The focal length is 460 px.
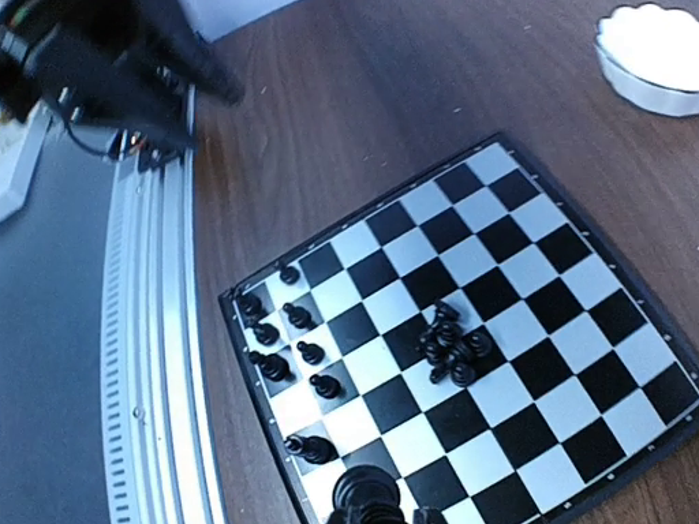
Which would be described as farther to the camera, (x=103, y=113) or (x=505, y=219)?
(x=505, y=219)

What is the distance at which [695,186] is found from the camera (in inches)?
11.89

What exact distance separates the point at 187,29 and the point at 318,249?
0.228 meters

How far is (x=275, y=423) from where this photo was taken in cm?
31.6

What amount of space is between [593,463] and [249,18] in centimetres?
75.4

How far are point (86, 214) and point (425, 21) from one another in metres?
0.495

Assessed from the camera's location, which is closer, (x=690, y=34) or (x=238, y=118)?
(x=690, y=34)

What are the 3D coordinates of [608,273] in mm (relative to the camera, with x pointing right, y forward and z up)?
(177, 284, -7)

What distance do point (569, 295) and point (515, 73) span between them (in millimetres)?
250

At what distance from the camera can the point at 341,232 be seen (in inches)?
14.71

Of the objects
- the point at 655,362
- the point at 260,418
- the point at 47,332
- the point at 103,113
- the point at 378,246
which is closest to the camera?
the point at 103,113

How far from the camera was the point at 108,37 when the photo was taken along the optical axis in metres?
0.178

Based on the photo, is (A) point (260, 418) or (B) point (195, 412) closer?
(A) point (260, 418)

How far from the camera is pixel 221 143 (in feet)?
1.684

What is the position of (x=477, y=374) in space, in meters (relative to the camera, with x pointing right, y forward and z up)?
(0.082, 0.285, -0.072)

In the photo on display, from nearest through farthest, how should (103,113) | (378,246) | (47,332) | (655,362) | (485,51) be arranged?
(103,113) → (655,362) → (378,246) → (485,51) → (47,332)

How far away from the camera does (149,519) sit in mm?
326

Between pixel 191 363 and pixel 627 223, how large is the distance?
37.9 cm

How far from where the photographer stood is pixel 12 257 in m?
0.586

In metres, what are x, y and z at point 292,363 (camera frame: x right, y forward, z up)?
(-0.042, 0.334, -0.074)

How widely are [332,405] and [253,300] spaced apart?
11.1 centimetres

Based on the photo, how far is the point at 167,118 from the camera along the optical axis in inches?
6.76

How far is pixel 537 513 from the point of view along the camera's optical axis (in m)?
0.232
